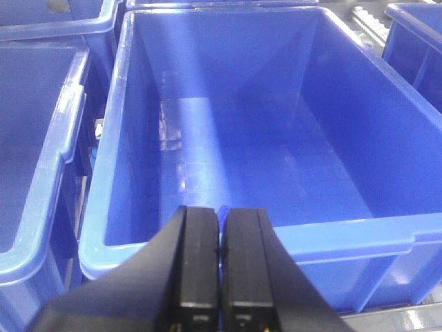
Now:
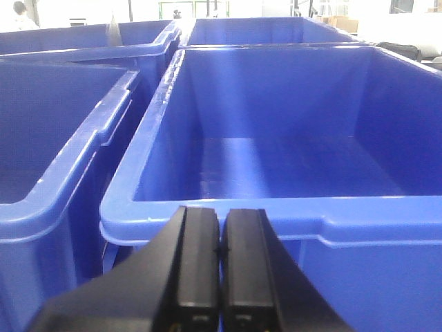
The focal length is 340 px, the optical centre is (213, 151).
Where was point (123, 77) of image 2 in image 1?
[74, 65]
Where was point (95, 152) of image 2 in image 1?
[62, 174]
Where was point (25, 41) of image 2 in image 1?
out of view
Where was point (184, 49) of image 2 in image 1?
[133, 11]
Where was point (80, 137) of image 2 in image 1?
[45, 167]
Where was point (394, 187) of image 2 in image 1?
[329, 148]
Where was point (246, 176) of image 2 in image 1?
[202, 142]
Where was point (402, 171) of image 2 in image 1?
[337, 136]
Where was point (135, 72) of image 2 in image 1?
[85, 55]
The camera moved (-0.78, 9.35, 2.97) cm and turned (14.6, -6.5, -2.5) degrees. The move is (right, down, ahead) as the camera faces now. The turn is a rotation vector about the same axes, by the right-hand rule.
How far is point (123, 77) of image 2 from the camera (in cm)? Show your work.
Same point in image 1: (74, 65)
Lens distortion: small
With the camera's turn undone = (74, 65) rotated by (-14.6, 6.5, 2.5) degrees = (123, 150)
Parallax in y = 150 - 77 = 73 px
Pixels from centre = 150 - 151 = -1 px
Depth = (focal length · move down - pixels from centre · move ahead) / parallax = (340 · 9.35 - (-1) · 2.97) / 73 = (3179 - (-2.97)) / 73 = 3181.97 / 73 = 43.6 cm
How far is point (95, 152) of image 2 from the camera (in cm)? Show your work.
Same point in image 1: (62, 174)
Lens distortion: small
With the camera's turn undone = (62, 174) rotated by (-14.6, 6.5, 2.5) degrees = (98, 256)
Parallax in y = 256 - 152 = 104 px
Pixels from centre = 256 - 151 = 105 px
Depth = (focal length · move down - pixels from centre · move ahead) / parallax = (340 · 9.35 - 105 · 2.97) / 104 = (3179 - 311.85) / 104 = 2867.15 / 104 = 27.6 cm
